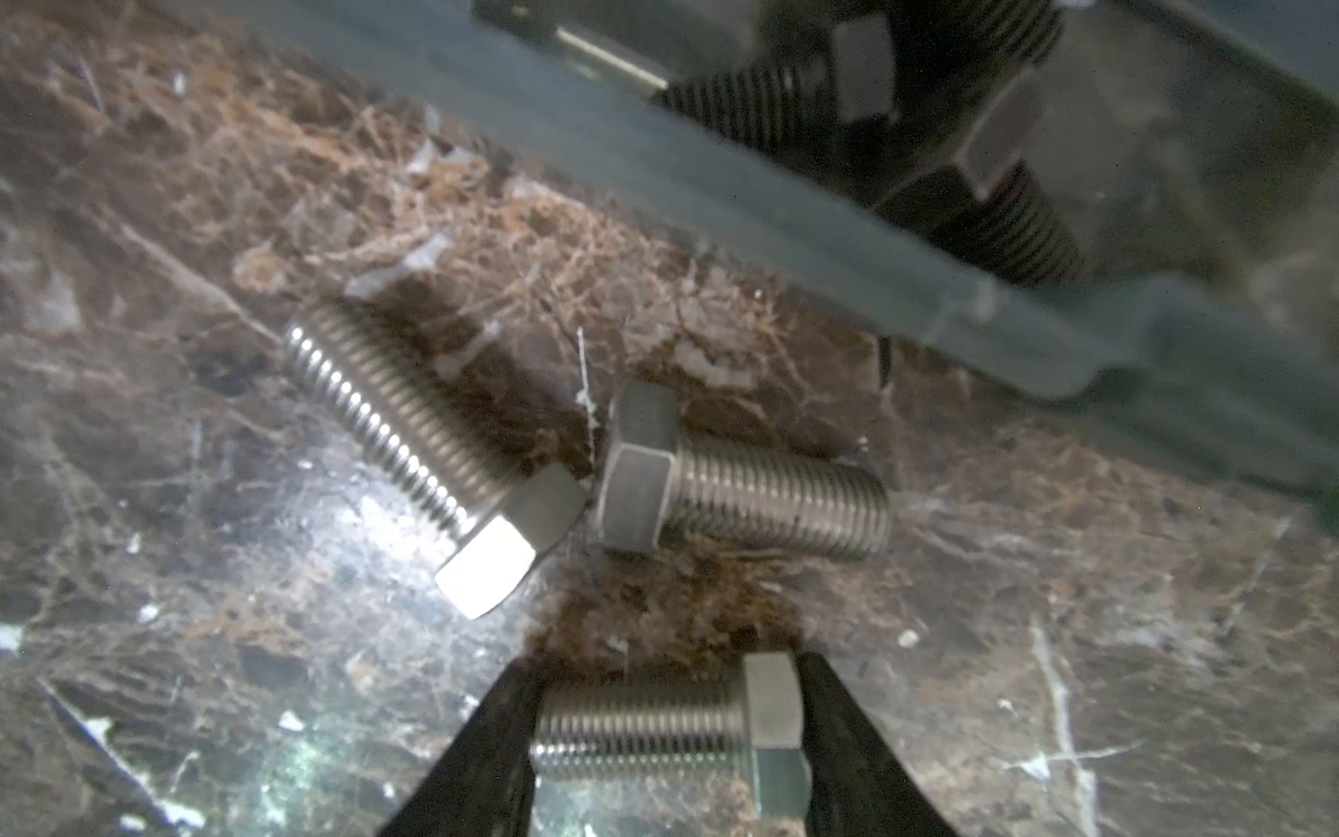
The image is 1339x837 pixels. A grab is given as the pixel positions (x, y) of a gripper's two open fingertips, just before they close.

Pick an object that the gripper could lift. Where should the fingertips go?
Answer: [[566, 617], [636, 295]]

